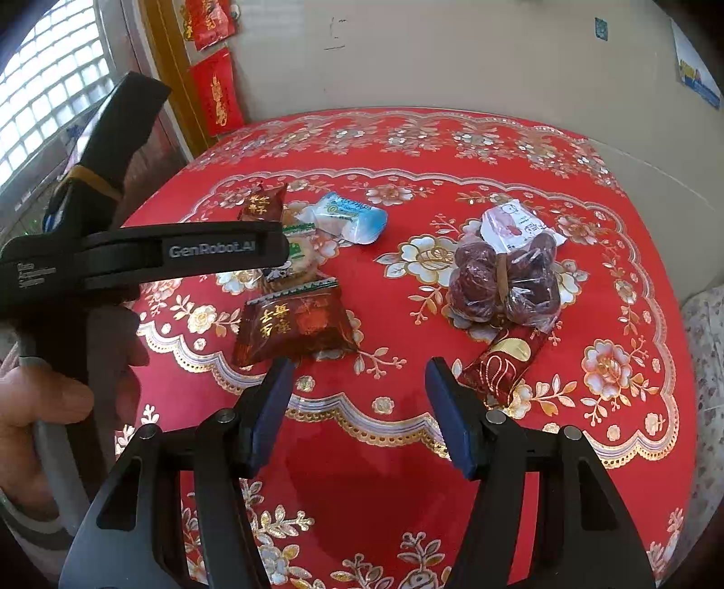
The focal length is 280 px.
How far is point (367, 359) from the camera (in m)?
0.17
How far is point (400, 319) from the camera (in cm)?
18.2
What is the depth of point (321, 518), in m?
0.11
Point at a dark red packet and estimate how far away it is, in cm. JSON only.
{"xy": [294, 324], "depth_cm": 16.3}
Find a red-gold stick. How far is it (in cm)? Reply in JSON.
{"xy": [502, 363], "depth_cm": 13.8}
